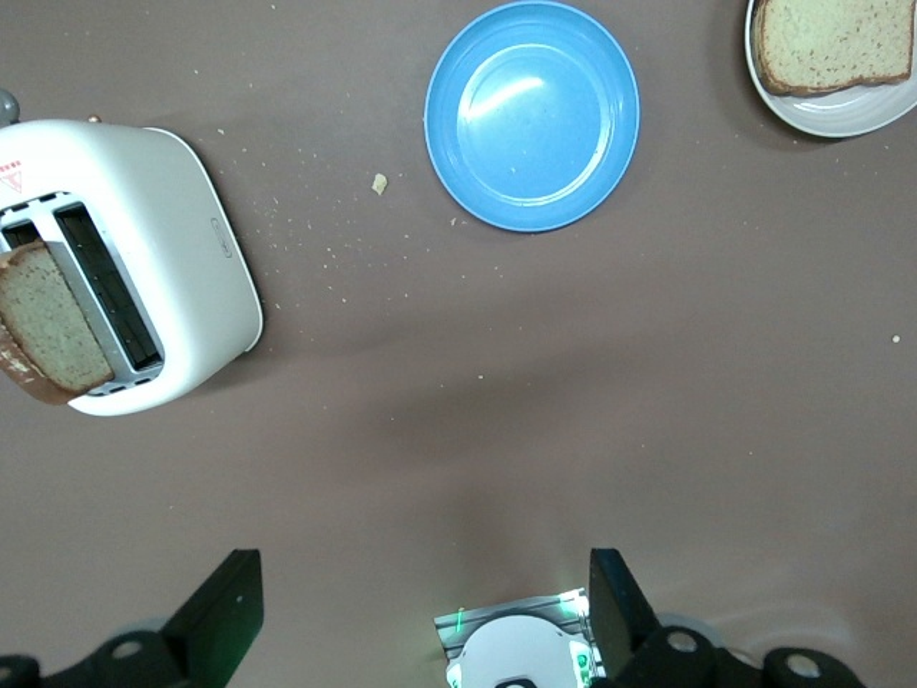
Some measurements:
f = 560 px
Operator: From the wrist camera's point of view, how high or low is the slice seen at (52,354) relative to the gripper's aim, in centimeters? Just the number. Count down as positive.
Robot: -4.0
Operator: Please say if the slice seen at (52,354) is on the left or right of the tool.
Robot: left
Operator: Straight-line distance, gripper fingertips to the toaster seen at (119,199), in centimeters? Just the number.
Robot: 37.4
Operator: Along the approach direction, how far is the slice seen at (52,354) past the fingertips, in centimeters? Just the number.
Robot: 21.7
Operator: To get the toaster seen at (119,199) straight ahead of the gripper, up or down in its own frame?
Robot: up
